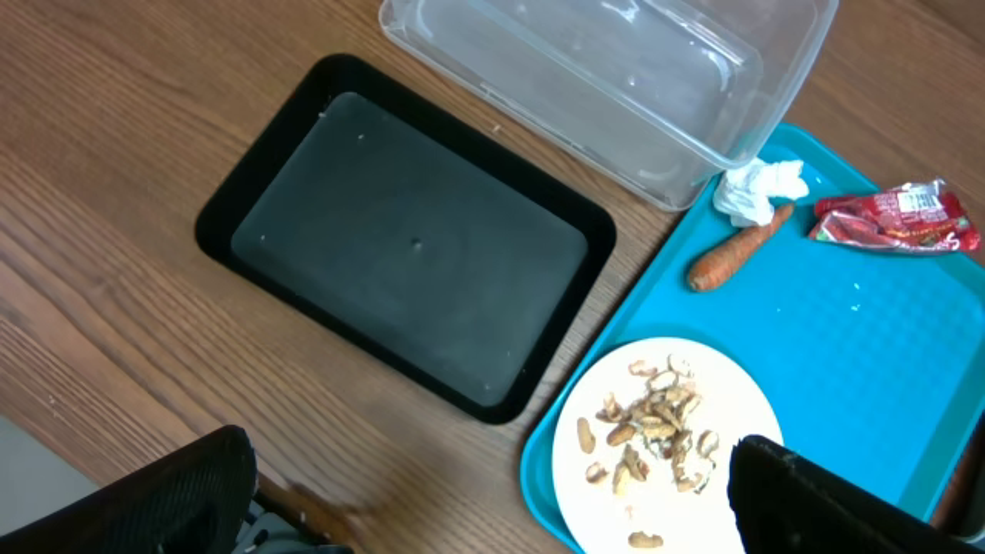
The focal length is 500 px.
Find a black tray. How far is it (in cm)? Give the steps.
Location: (377, 214)
Endpoints: (257, 141), (565, 327)
Size in the image = sqrt((565 - 257)^2 + (327 - 141)^2) = 360 px
True size ≈ 27.4 cm
Depth = focal length * true size / size in the image = 500 * 27.4 / 360 = 38.1 cm
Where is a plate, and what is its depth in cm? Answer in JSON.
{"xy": [682, 516], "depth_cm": 38.3}
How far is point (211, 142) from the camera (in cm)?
39.3
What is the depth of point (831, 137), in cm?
47.1
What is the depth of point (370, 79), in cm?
40.0
